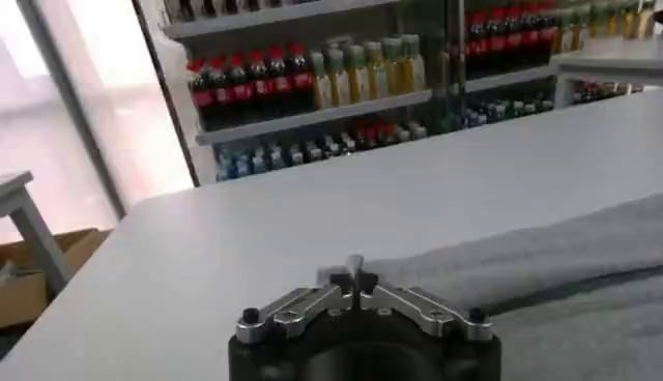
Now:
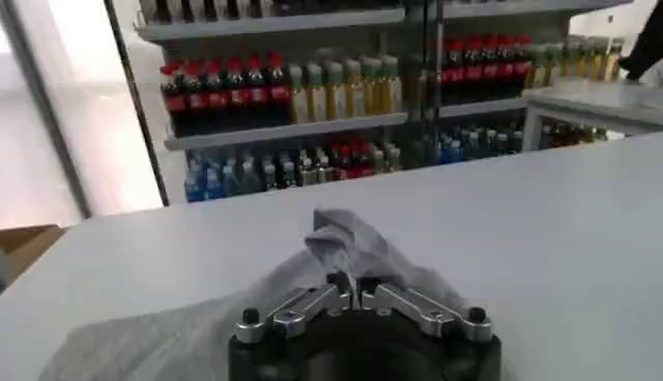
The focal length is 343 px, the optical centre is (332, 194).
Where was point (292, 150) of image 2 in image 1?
[317, 137]
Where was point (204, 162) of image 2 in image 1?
[232, 155]
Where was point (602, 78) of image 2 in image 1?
[635, 36]
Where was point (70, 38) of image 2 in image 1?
[97, 47]
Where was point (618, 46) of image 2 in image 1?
[651, 1]
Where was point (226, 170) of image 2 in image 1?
[255, 161]
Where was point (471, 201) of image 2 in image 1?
[521, 155]
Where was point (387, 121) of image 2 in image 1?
[411, 100]
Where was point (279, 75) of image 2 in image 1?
[301, 62]
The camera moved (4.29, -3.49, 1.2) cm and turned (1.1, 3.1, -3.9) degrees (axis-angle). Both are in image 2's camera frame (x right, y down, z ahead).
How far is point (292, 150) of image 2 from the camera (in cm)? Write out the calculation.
Match in image 1: (317, 137)
Lens distortion: small
Without the rotation = (317, 137) rotated by (-1.1, -3.1, 3.9) degrees = (302, 142)
Parallax in x = 302 - 292 = 10 px
Pixels from centre = 302 - 332 = -30 px
Depth = (focal length * move right - pixels from centre * move ahead) / parallax = (343 * 4.29 - (-30) * 1.2) / 10 = (1471.47 - (-36)) / 10 = 1507.47 / 10 = 150.7 cm
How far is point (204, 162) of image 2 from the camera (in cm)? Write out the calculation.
Match in image 1: (232, 155)
Lens distortion: small
Without the rotation = (232, 155) rotated by (-1.1, -3.1, 3.9) degrees = (215, 154)
Parallax in x = 215 - 204 = 11 px
Pixels from centre = 215 - 332 = -117 px
Depth = (focal length * move right - pixels from centre * move ahead) / parallax = (343 * 4.29 - (-117) * 1.2) / 11 = (1471.47 - (-140.4)) / 11 = 1611.87 / 11 = 146.5 cm
